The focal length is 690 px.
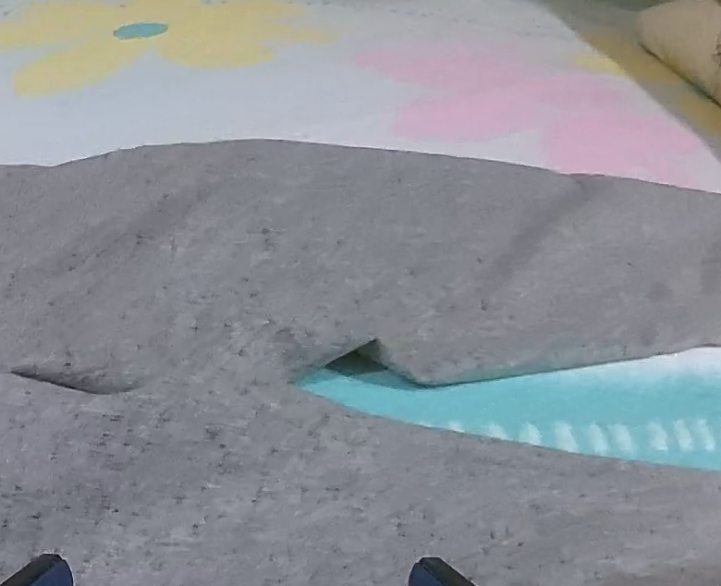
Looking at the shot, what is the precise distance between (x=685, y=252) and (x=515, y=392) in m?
0.197

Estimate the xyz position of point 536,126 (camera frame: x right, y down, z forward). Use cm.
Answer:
(15.0, -14.3, 55.8)

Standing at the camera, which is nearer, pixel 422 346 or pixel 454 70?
pixel 422 346

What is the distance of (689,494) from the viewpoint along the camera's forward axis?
0.861ft

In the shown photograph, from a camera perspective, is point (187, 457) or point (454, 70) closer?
point (187, 457)

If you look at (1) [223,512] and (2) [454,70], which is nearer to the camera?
(1) [223,512]

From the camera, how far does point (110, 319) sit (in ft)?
0.900

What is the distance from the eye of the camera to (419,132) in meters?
0.508

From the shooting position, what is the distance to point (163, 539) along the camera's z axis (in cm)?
20.6

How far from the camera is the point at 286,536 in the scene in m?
0.216

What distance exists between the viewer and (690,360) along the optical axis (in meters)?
0.339

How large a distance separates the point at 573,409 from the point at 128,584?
20.3 centimetres

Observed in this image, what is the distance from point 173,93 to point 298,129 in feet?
0.361

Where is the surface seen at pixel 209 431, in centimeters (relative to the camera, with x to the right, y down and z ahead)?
(-5.4, 4.9, 23.9)

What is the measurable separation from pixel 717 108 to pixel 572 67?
0.193 metres

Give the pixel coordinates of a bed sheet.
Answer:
(711, 442)

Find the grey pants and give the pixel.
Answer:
[84,349]

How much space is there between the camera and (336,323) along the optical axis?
0.981 ft

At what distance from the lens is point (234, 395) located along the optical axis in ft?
0.834
